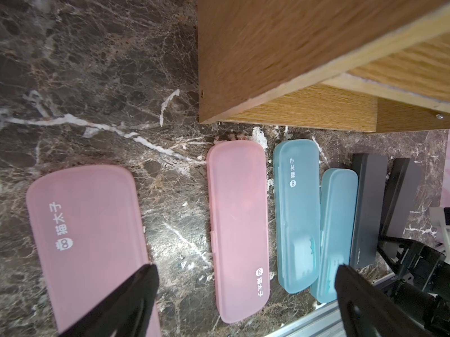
(1) What's your best estimate of how long the pink case at 236,159 is?
A: 8.5 in
B: 5.2 in
C: 3.2 in
Solution: A: 8.5 in
(2) Depth to the pink case at 236,159, please.
A: 8.8 in
B: 15.9 in
Solution: A: 8.8 in
